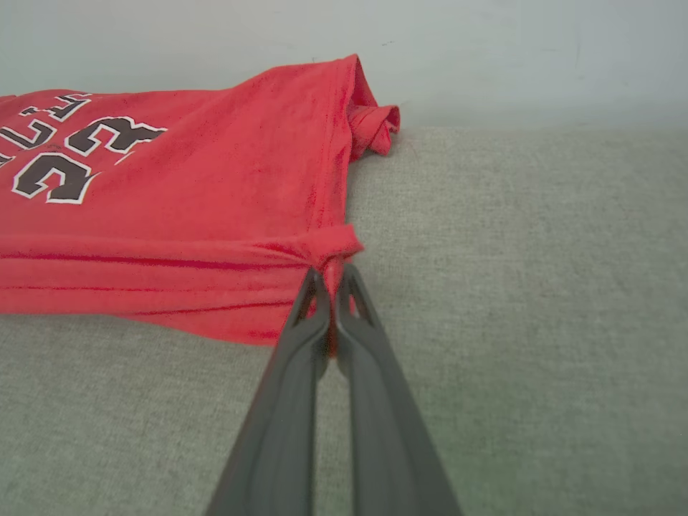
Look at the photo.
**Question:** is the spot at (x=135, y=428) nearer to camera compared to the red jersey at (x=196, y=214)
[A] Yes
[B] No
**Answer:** [A] Yes

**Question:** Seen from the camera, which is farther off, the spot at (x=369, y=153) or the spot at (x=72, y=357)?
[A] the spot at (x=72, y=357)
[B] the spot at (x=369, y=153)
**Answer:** [B] the spot at (x=369, y=153)

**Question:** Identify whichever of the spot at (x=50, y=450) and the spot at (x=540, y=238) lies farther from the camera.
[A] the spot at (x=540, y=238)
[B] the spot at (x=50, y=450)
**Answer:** [A] the spot at (x=540, y=238)

